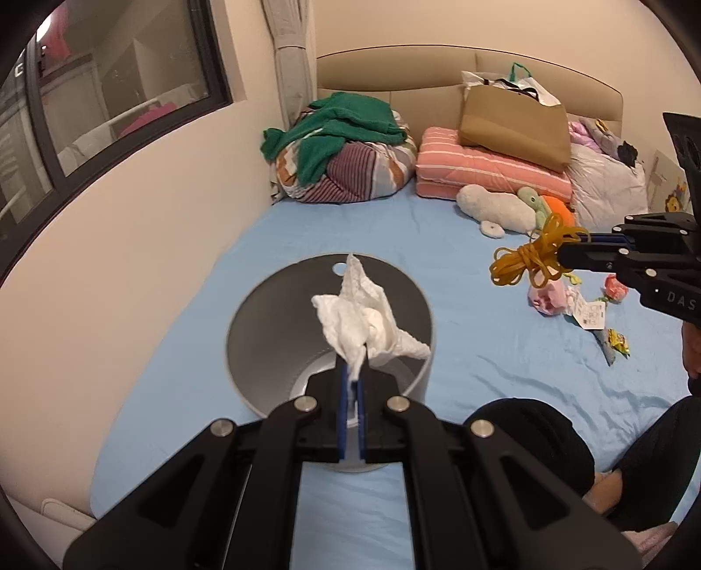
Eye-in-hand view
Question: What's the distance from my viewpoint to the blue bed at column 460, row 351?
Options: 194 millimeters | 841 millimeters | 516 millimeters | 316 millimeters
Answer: 516 millimeters

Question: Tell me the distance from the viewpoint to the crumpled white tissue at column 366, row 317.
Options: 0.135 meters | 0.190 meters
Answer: 0.135 meters

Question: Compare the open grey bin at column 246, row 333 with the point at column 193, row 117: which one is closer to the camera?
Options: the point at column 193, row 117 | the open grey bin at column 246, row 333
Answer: the open grey bin at column 246, row 333

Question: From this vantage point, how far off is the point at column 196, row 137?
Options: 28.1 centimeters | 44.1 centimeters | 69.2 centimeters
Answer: 69.2 centimeters

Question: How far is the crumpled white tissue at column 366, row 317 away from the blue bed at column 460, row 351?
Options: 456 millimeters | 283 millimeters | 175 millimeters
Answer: 456 millimeters

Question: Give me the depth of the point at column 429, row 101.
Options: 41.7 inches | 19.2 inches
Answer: 41.7 inches

